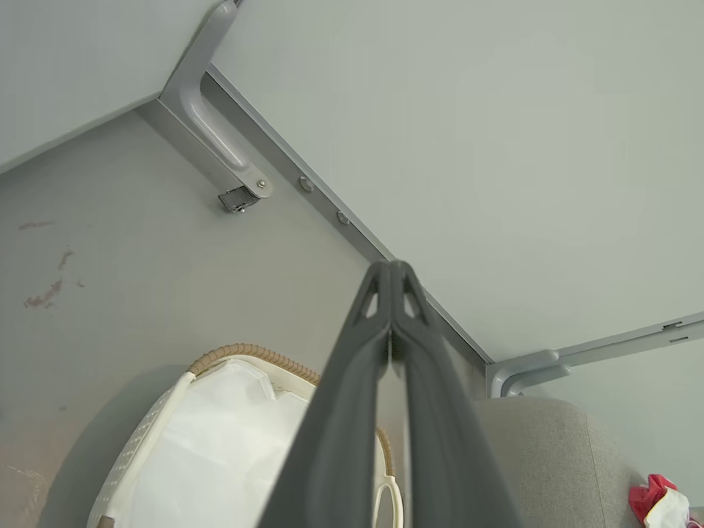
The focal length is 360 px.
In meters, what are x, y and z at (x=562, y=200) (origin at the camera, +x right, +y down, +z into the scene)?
(0.354, -0.106, 0.571)

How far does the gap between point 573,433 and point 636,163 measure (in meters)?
0.421

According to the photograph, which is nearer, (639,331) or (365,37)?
(365,37)

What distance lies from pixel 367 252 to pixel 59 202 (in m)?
0.550

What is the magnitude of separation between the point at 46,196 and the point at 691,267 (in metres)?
0.980

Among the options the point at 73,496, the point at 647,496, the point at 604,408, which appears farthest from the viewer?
the point at 604,408

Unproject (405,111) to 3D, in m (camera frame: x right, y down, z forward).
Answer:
(0.085, -0.239, 0.551)

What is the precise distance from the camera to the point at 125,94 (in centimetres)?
42.9

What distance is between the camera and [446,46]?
0.474m

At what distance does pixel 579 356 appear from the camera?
803mm

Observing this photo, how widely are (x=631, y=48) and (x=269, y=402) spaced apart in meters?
0.632

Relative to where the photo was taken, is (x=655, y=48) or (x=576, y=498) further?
(x=576, y=498)

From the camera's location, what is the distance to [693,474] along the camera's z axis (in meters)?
0.985

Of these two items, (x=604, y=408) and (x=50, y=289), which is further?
(x=604, y=408)

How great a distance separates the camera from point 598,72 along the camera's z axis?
1.440 ft

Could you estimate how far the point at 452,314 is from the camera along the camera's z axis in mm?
828

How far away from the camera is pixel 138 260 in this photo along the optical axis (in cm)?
48.4

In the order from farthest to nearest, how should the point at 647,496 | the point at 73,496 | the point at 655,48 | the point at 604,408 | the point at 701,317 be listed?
the point at 604,408 → the point at 701,317 → the point at 647,496 → the point at 655,48 → the point at 73,496

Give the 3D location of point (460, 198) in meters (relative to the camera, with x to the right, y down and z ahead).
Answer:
(0.195, -0.117, 0.623)

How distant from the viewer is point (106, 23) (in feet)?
0.978

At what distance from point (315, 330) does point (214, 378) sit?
0.269 meters

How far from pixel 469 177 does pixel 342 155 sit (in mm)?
224

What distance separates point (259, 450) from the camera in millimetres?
445
